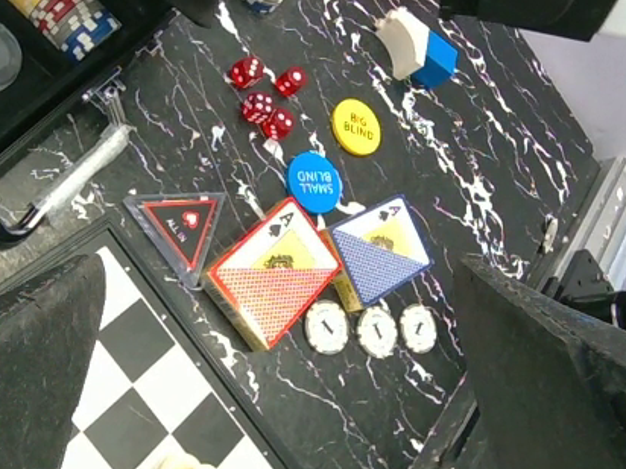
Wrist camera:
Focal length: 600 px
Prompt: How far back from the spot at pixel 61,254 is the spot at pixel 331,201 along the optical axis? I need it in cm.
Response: 14.4

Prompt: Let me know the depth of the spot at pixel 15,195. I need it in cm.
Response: 33.7

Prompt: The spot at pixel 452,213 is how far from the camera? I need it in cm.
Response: 56.5

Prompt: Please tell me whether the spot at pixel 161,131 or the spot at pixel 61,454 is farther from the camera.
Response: spot at pixel 161,131

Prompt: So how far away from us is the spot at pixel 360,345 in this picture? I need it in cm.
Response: 46.2

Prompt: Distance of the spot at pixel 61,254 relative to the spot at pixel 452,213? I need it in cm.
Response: 36.2

